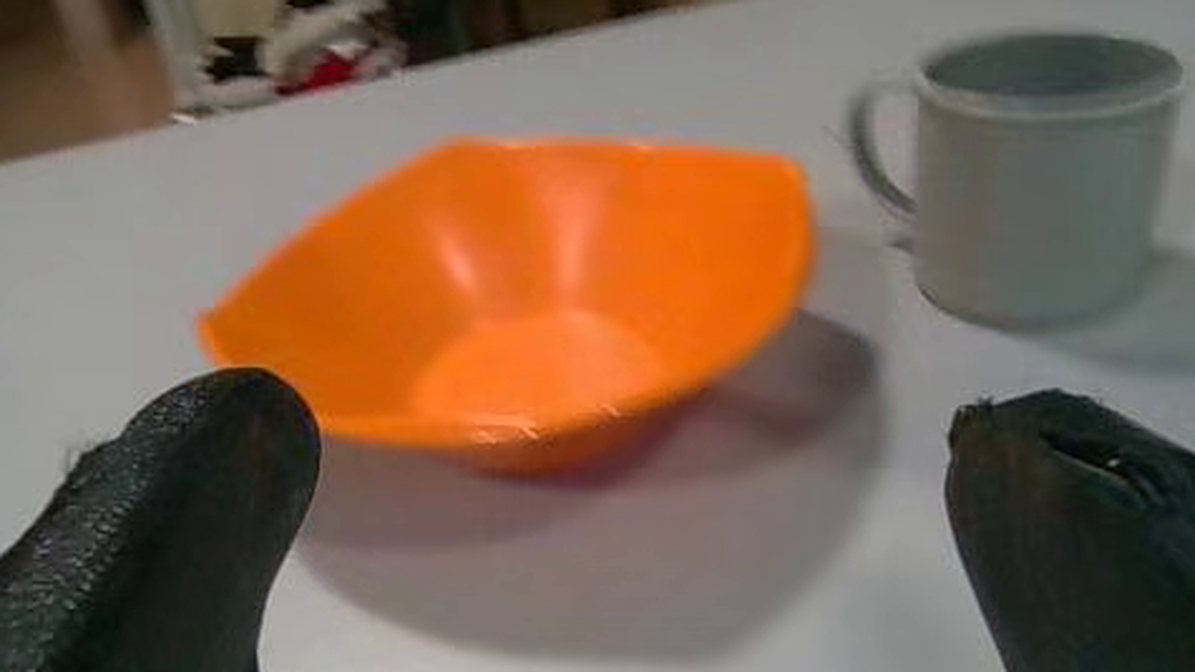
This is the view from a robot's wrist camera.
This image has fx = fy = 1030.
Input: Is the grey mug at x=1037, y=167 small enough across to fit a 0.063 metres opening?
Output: no
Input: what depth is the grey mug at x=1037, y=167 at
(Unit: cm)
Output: I'd estimate 31.8 centimetres.
